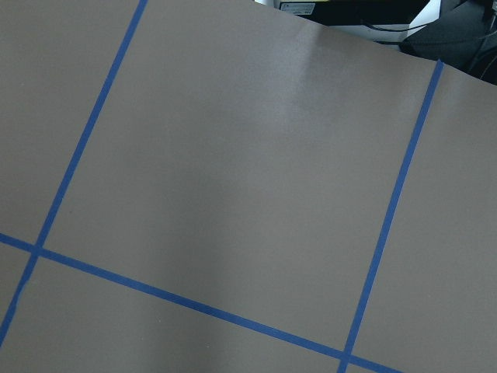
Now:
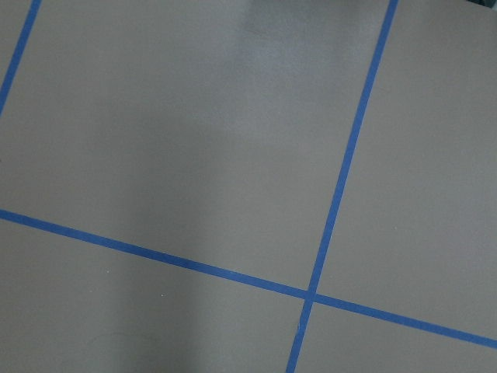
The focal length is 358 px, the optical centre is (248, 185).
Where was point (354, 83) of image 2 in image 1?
[394, 158]
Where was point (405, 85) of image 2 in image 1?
[441, 162]
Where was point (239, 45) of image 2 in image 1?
[290, 119]
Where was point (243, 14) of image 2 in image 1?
[295, 91]
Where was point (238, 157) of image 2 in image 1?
[285, 221]
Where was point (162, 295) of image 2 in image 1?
[208, 348]
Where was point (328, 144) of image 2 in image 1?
[368, 213]
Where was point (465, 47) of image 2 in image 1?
out of view
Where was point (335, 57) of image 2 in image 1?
[377, 133]
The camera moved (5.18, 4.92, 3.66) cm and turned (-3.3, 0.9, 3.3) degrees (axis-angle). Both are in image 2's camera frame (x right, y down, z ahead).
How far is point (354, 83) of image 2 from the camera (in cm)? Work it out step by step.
Match in image 1: (394, 158)
Lens distortion: small
With the camera's turn undone = (394, 158) rotated by (3.3, -0.9, -3.3) degrees = (386, 129)
Parallax in y = 129 − 83 = 46 px
Pixels from centre = 129 − 185 = -56 px
Depth = (focal length × move down − pixels from centre × move ahead) ÷ parallax = (358 × 4.92 − (-56) × 3.66) ÷ 46 = (1761.36 − (-204.96)) ÷ 46 = 1966.32 ÷ 46 = 42.7 cm
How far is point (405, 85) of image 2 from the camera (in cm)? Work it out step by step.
Match in image 1: (441, 162)
Lens distortion: small
With the camera's turn undone = (441, 162) rotated by (3.3, -0.9, -3.3) degrees = (433, 131)
Parallax in y = 131 − 85 = 46 px
Pixels from centre = 131 − 185 = -54 px
Depth = (focal length × move down − pixels from centre × move ahead) ÷ parallax = (358 × 4.92 − (-54) × 3.66) ÷ 46 = (1761.36 − (-197.64)) ÷ 46 = 1959 ÷ 46 = 42.6 cm
